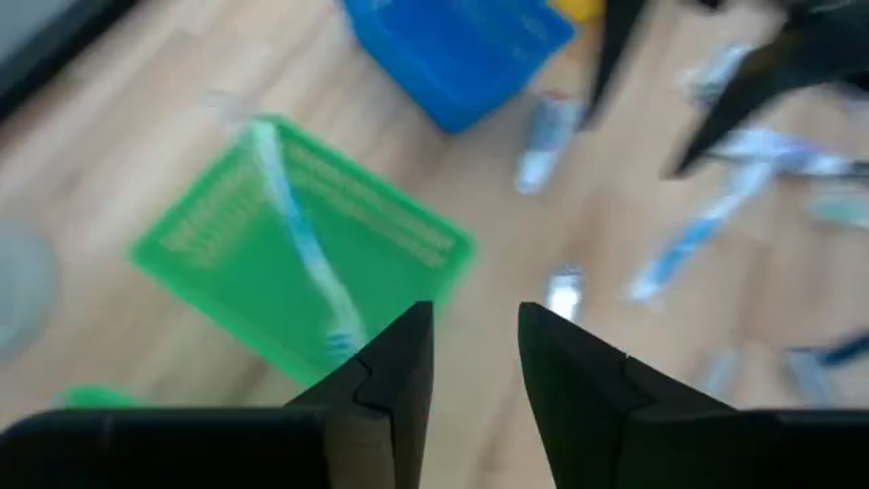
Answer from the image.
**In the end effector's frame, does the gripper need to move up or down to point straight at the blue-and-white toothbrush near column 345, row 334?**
down

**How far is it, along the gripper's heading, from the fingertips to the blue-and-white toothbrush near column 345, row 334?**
around 12.4 cm

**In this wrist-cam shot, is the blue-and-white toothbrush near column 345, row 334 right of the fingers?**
no

